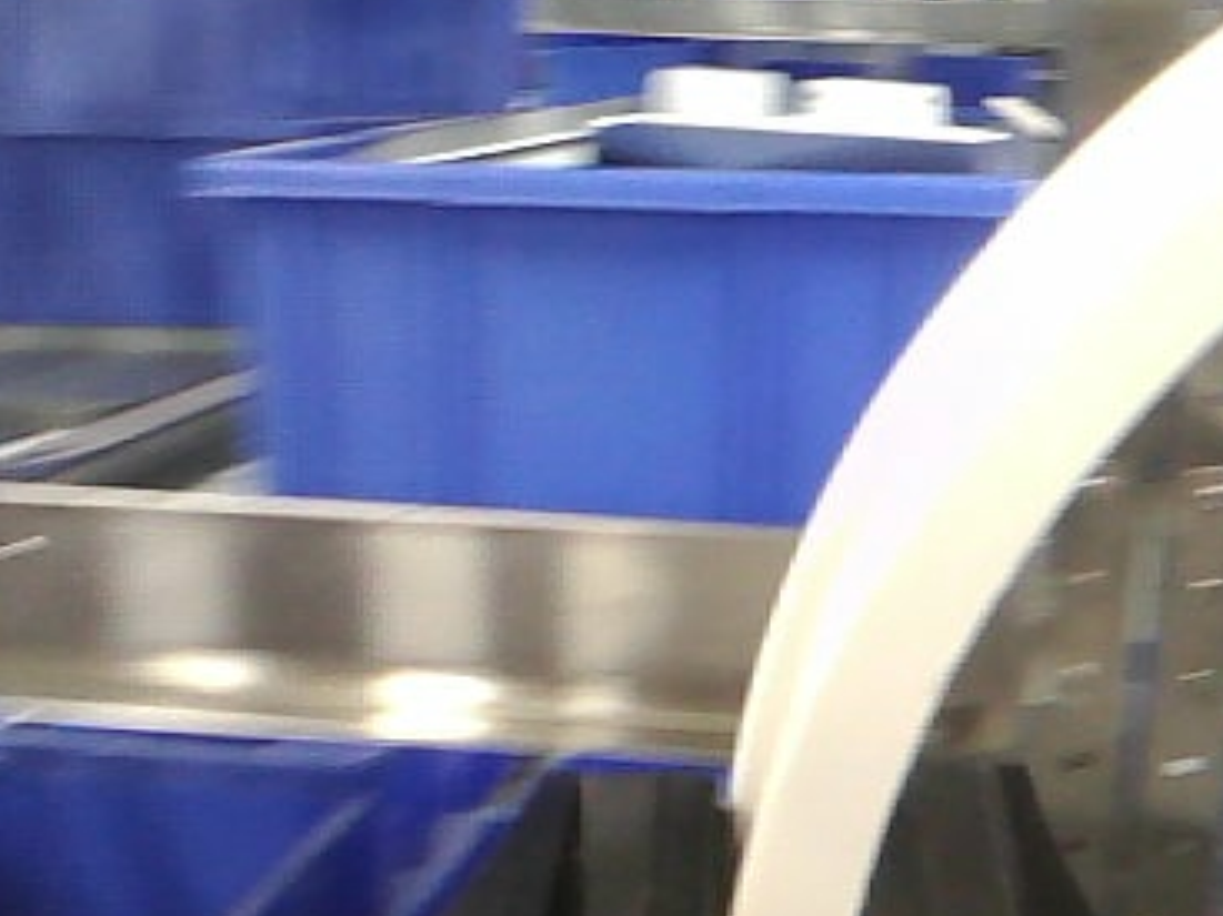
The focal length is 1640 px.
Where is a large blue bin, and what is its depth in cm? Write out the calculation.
Position in the image: (631, 341)
Edge pixels: (585, 509), (609, 167)
Size in the image = √((609 - 585)² + (509 - 167)²) = 343 px
True size ≈ 15.5 cm
Depth = focal length · true size / size in the image = 1640 · 15.5 / 343 = 74.1 cm
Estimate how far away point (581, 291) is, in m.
0.708
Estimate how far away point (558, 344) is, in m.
0.718
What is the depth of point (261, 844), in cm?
118.8
